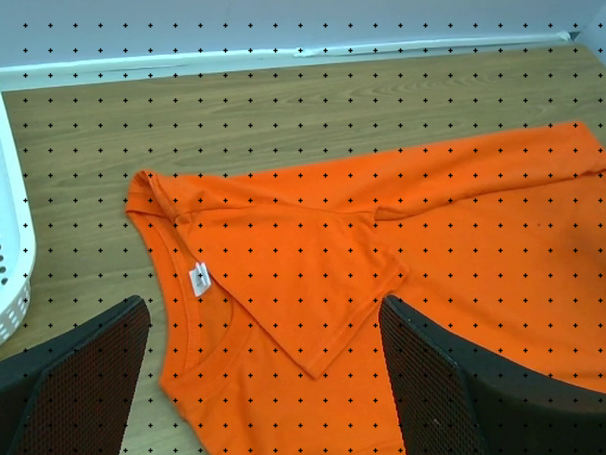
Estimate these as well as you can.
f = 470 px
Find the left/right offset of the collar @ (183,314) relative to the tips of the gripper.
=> 7.9 cm to the left
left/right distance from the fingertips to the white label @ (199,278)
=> 6.7 cm to the left
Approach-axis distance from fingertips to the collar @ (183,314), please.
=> Roughly 13.0 cm
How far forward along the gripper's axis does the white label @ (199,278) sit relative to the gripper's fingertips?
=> Roughly 16.3 cm
